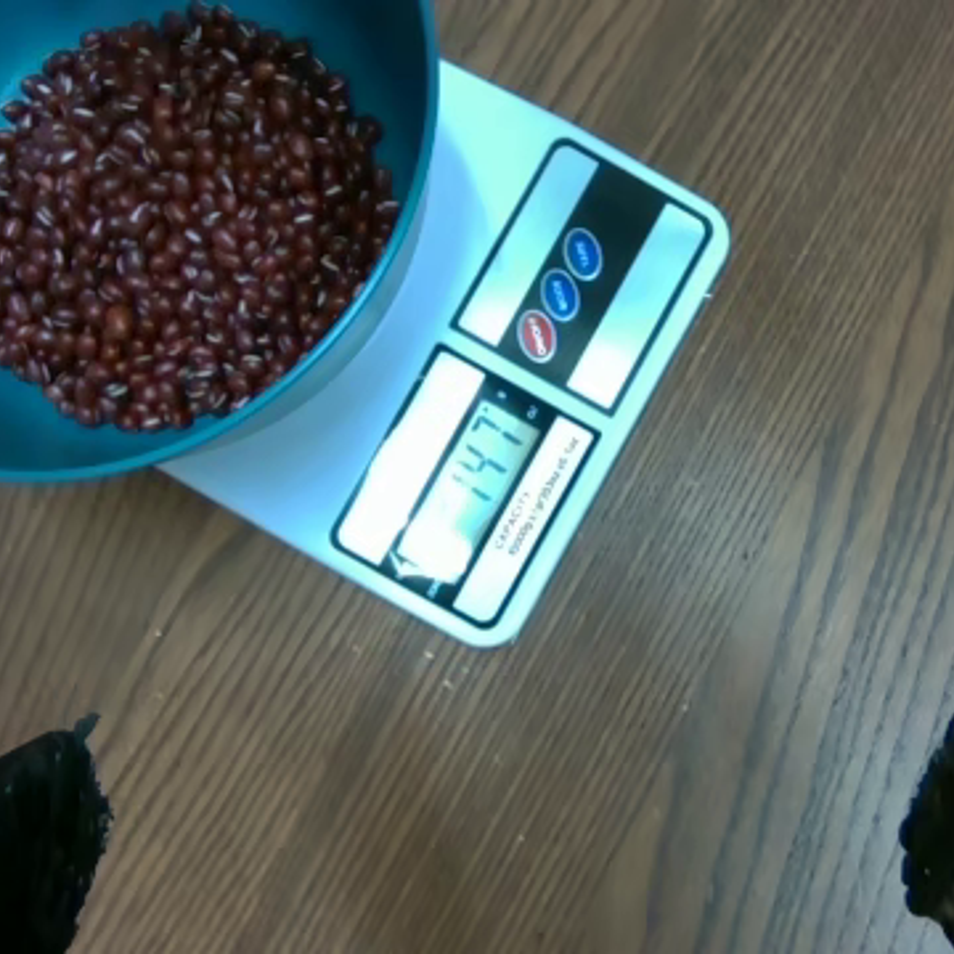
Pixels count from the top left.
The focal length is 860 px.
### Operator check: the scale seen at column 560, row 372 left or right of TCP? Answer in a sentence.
The side of the gripper that the scale seen at column 560, row 372 is on is the right.

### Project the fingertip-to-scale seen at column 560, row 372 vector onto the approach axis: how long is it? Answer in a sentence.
Moving straight along its axis, the tool tip reaches the level of the scale seen at column 560, row 372 after 173 mm.

